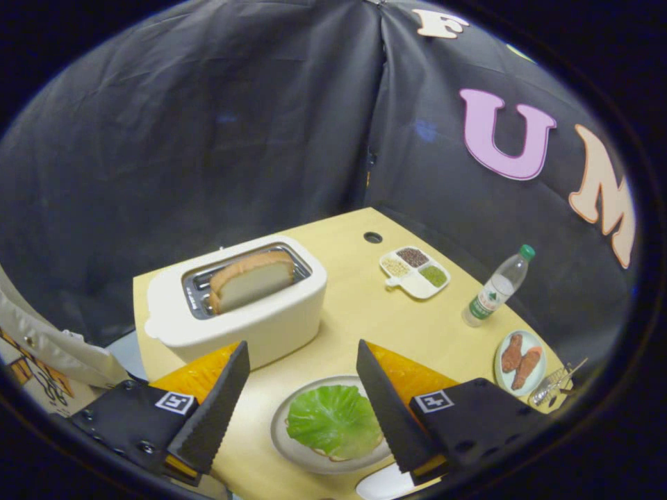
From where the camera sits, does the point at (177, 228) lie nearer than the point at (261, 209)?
yes

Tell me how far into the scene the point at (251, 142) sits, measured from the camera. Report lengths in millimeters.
607 millimetres

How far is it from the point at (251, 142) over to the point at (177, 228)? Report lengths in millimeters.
404 millimetres

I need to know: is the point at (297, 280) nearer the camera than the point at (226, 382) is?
no

